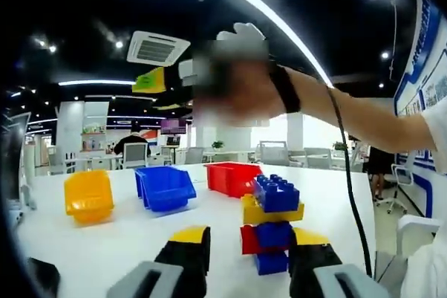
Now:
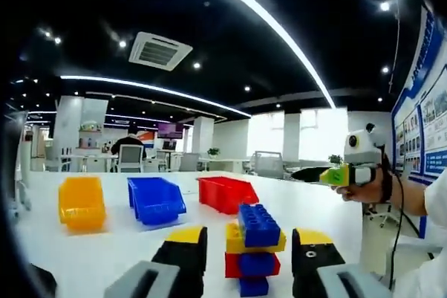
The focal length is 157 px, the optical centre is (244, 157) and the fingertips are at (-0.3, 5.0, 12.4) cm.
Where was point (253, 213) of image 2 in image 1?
[269, 179]
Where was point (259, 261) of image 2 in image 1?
[277, 231]
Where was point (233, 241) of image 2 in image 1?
[251, 210]
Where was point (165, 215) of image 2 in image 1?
[174, 201]
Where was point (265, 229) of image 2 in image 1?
[283, 191]
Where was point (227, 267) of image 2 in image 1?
[244, 243]
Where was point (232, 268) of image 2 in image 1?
[249, 243]
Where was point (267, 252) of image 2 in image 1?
[286, 220]
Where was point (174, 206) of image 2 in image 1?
[184, 191]
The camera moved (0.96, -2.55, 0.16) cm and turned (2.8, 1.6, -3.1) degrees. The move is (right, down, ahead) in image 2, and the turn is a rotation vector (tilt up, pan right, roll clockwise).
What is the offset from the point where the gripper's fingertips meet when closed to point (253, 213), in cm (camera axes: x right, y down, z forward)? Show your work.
Match in image 1: (269, 179)
Lens distortion: too large to triangulate
Depth by eye: about 16.0 cm
Right of the camera: about 0.9 cm
Down from the camera: about 5.9 cm
From the fingertips = (right, down, depth) - fingertips = (0.9, 5.9, 16.0) - (-0.3, 5.0, 12.4) = (1.2, 0.9, 3.6) cm
Between the fingers? no
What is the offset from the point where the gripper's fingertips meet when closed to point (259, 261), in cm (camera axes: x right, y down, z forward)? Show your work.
Match in image 1: (277, 231)
Lens distortion: too large to triangulate
Depth by eye: about 13.3 cm
Right of the camera: about 1.5 cm
Down from the camera: about 10.4 cm
From the fingertips = (right, down, depth) - fingertips = (1.5, 10.4, 13.3) - (-0.3, 5.0, 12.4) = (1.8, 5.4, 0.9) cm
Between the fingers? no
